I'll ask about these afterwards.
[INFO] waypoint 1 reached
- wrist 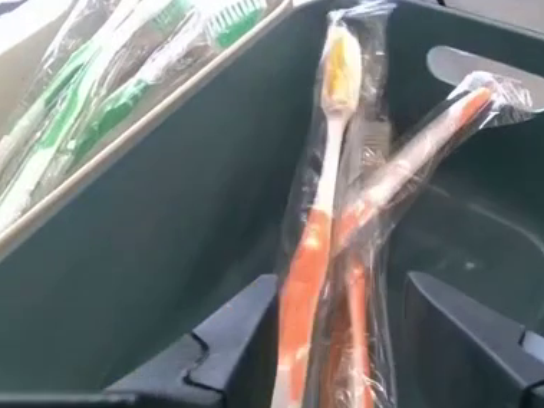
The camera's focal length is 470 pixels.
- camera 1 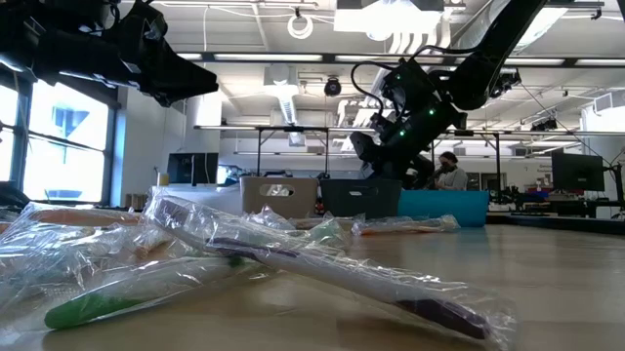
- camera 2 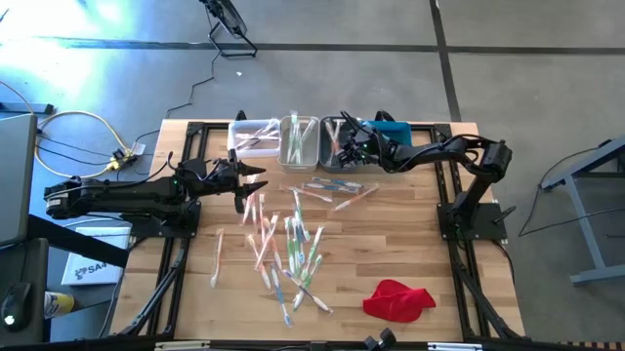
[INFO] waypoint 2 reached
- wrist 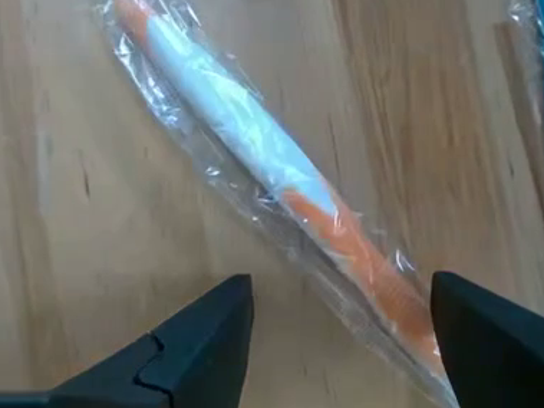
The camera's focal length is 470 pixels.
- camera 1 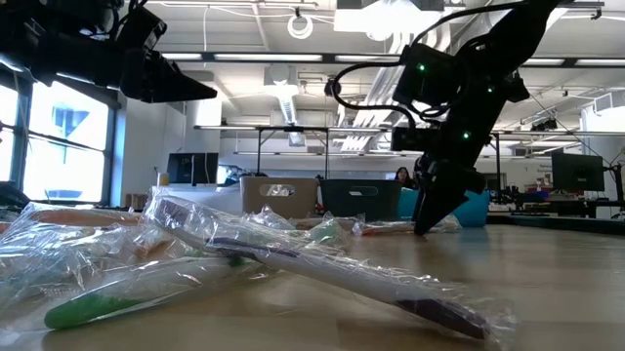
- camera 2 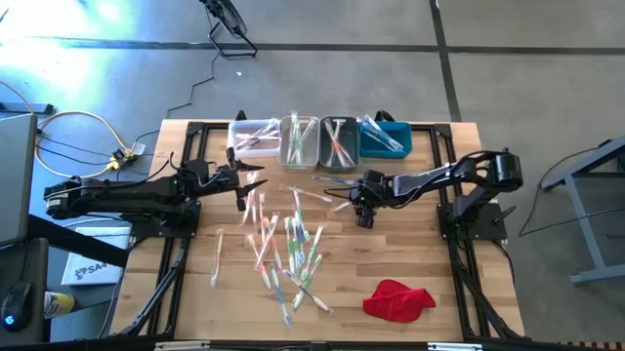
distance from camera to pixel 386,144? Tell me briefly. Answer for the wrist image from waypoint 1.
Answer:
Looks like 16.8 cm.
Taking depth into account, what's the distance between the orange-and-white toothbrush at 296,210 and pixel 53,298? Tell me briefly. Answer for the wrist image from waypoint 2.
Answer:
Around 5.4 cm, point to point.
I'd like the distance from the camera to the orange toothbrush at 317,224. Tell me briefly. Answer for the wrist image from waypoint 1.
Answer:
Maybe 15.4 cm.
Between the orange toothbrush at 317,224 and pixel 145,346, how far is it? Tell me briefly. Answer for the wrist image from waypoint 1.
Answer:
About 8.2 cm apart.
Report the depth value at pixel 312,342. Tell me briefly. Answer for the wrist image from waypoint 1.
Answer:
Close to 14.2 cm.
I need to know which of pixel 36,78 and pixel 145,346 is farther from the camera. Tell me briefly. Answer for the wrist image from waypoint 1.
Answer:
Pixel 36,78 is the farther one.
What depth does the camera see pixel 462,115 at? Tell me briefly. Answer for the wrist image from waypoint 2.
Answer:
11.3 cm.
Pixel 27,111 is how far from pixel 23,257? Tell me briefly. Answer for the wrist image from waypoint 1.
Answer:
I get 11.6 cm.
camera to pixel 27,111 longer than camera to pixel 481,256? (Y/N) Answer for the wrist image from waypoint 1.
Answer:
Y
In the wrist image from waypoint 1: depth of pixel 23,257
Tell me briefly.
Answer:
It's 13.3 cm away.
